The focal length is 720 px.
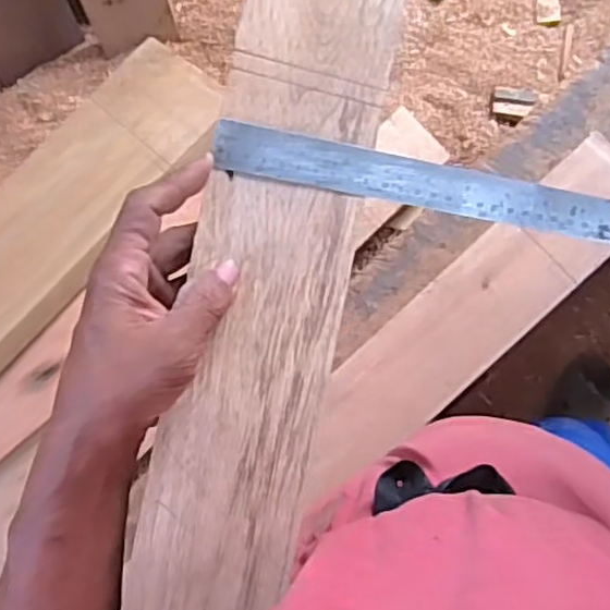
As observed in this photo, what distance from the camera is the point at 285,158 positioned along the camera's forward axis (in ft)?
1.346

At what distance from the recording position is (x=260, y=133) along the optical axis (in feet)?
1.335

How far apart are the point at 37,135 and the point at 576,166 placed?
71.2 cm

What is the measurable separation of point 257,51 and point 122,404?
0.206 meters

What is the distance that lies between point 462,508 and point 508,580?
0.062 m

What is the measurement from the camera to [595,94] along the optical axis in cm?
79.9

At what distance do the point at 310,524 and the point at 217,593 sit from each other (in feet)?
0.553

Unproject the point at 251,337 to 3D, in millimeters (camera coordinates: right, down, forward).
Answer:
(-30, 18, 410)

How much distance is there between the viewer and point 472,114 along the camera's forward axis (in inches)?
38.66

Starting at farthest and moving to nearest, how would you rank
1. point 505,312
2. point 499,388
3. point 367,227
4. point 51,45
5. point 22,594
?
point 499,388, point 51,45, point 367,227, point 505,312, point 22,594

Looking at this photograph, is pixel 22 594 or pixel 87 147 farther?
pixel 87 147

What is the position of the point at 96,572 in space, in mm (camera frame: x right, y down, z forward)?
(-114, 147, 402)

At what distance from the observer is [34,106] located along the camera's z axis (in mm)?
1024

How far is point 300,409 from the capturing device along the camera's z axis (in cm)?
41.5

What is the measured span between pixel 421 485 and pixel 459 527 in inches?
3.92

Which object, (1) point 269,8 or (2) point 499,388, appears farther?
(2) point 499,388

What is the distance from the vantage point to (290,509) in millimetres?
415

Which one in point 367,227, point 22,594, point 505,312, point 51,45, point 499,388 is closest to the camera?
point 22,594

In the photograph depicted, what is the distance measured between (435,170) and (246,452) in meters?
0.198

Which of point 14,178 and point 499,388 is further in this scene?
point 499,388

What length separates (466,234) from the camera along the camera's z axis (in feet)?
2.614

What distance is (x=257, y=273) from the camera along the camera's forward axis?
0.410 metres

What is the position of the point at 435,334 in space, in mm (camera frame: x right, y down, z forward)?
(136, 31, 749)
